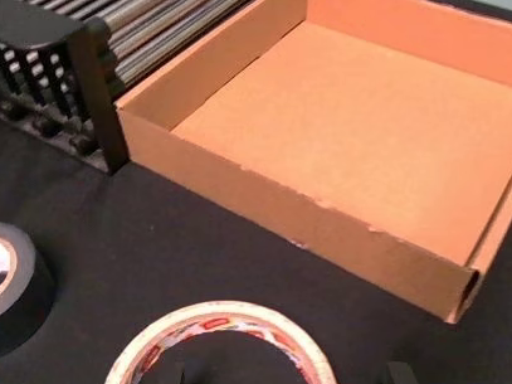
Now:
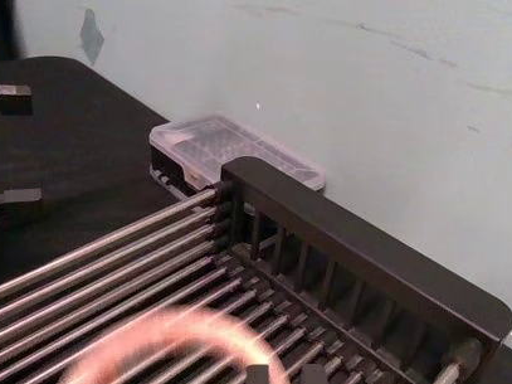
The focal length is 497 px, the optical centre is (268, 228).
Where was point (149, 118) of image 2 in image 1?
out of view
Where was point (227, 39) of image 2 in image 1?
out of view
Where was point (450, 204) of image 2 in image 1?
out of view
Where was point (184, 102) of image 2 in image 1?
out of view
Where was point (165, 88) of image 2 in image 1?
out of view
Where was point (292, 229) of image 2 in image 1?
out of view
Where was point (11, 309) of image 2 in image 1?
out of view
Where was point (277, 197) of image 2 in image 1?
out of view
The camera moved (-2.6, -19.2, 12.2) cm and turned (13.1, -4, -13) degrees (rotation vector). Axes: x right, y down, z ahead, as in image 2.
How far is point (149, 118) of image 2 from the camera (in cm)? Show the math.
Match in image 1: out of view, so can't triangulate
Depth by eye ≈ 60.4 cm
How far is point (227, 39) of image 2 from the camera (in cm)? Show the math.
Match in image 1: out of view, so can't triangulate
Depth by eye ≈ 47.5 cm
